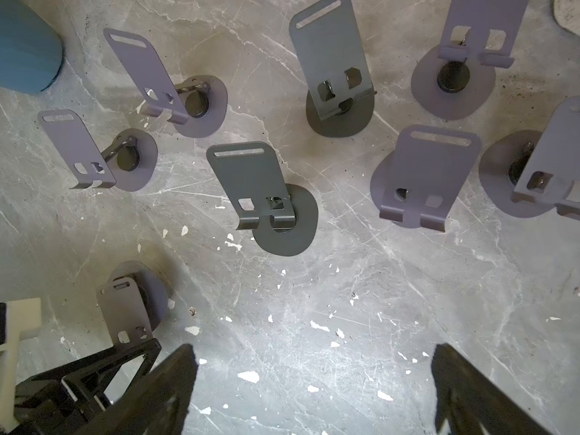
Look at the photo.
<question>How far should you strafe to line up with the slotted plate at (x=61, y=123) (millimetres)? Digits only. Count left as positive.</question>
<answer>273</answer>
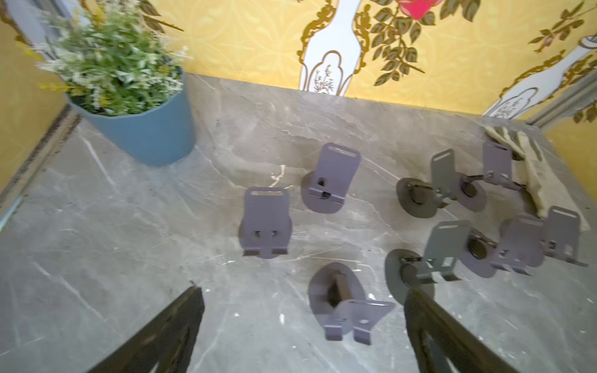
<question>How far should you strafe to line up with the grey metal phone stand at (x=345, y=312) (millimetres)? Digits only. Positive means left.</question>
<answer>-51</answer>
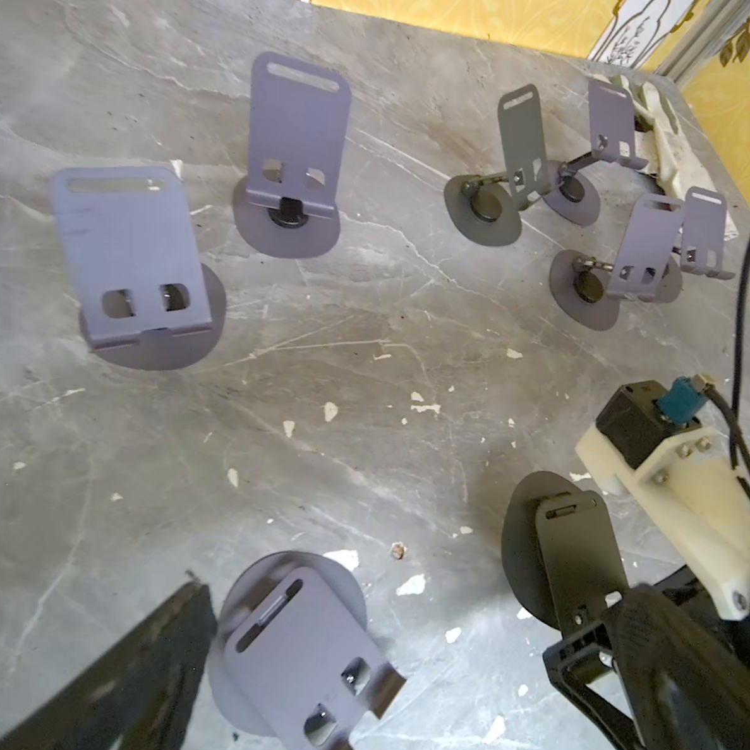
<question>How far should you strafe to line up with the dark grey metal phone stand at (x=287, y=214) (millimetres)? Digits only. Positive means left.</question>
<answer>92</answer>
